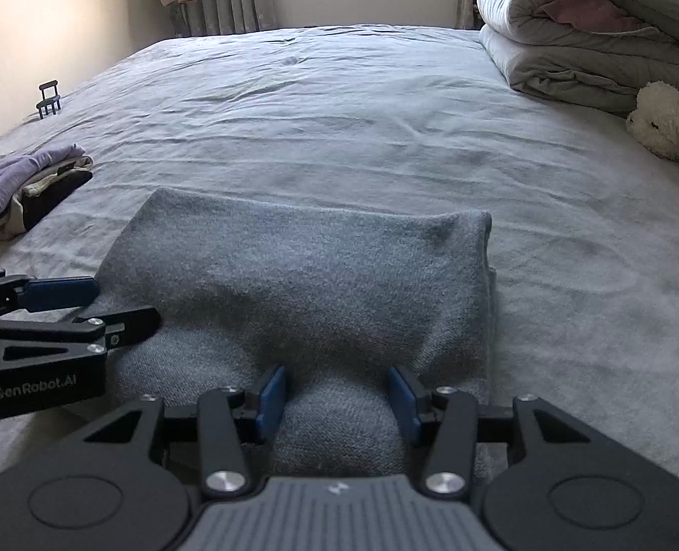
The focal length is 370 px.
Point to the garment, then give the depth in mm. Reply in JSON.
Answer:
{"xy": [308, 272], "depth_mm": 198}

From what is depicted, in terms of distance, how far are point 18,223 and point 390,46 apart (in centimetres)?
89.2

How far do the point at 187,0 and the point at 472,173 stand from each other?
2.546 metres

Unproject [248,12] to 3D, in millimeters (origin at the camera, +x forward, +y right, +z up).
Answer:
(2014, -608, 1779)

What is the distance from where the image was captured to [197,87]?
664mm

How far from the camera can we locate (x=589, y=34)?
424 mm

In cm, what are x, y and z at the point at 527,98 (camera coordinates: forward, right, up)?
(50.3, 30.6, 28.9)

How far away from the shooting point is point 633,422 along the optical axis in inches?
5.68

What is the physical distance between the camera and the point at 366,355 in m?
0.149

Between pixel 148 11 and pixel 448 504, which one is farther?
pixel 148 11

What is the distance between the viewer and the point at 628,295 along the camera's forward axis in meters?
0.211

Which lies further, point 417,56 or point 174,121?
point 417,56

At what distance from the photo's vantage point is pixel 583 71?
471 millimetres

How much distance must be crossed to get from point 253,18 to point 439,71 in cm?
211.4

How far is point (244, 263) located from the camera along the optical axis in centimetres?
20.6

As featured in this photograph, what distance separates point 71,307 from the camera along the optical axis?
0.615 ft

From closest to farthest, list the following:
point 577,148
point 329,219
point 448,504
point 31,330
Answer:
1. point 448,504
2. point 31,330
3. point 329,219
4. point 577,148

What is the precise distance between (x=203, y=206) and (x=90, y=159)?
12.14 inches
